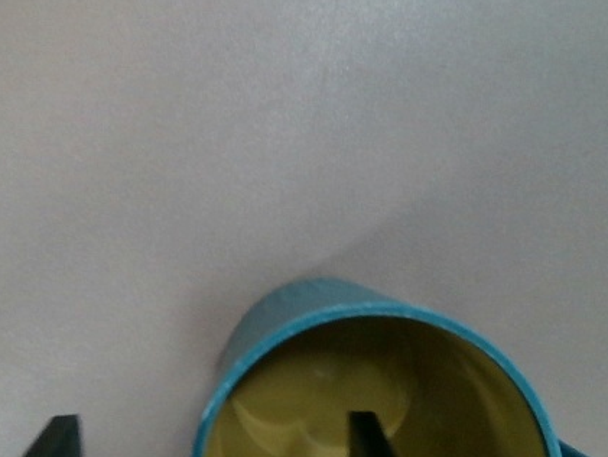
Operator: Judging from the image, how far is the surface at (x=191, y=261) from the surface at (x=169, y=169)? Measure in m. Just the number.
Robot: 0.036
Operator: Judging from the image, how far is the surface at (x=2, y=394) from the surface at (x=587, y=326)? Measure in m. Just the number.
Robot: 0.231
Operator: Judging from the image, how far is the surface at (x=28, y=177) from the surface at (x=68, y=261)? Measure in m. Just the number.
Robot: 0.037
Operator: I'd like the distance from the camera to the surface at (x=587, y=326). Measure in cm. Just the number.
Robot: 22.7
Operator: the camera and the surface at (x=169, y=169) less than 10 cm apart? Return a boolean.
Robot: false
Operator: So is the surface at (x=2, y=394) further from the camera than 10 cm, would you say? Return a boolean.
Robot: true
